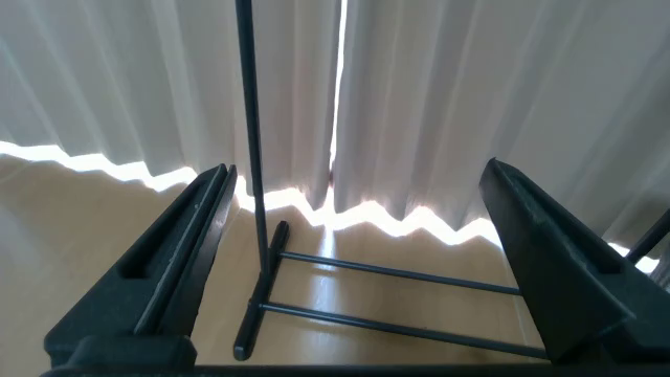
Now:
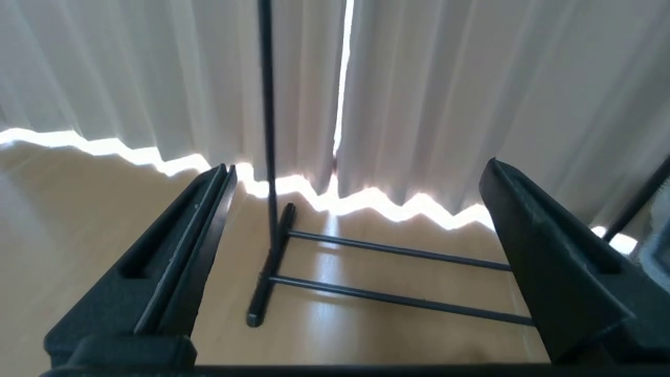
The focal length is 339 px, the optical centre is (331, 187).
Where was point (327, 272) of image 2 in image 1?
[321, 298]
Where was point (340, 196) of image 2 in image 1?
[337, 210]
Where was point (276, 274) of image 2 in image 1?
[267, 301]
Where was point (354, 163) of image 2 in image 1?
[351, 175]
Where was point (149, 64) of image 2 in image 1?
[130, 75]
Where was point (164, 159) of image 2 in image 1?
[153, 174]
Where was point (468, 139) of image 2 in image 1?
[472, 153]
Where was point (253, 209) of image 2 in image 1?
[245, 226]
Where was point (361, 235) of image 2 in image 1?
[359, 254]
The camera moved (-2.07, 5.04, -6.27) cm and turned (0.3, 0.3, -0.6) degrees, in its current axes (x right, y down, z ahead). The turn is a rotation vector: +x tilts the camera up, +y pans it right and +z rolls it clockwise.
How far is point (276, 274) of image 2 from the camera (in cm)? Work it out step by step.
In image 1: (267, 301)
Lens distortion: small
Corrected for the turn = (267, 301) rotated by (-0.3, -0.3, 0.6) degrees = (264, 302)
Shift in y = 302 - 274 = 28 px
Pixels from centre = 302 - 187 = 115 px
Depth = (focal length * move down - pixels from centre * move ahead) / shift = (339 * 5.04 - 115 * (-6.27)) / 28 = (1708.56 - (-721.05)) / 28 = 2429.61 / 28 = 86.8 cm
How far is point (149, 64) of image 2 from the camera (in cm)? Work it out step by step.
In image 1: (130, 75)
Lens distortion: small
Corrected for the turn = (130, 75) rotated by (-0.3, -0.3, 0.6) degrees = (129, 75)
Shift in x = 129 - 149 = -20 px
Pixels from centre = 129 - 331 = -202 px
Depth = (focal length * move right - pixels from centre * move ahead) / shift = (339 * (-2.07) - (-202) * (-6.27)) / (-20) = (-701.73 - 1266.54) / (-20) = -1968.27 / (-20) = 98.4 cm
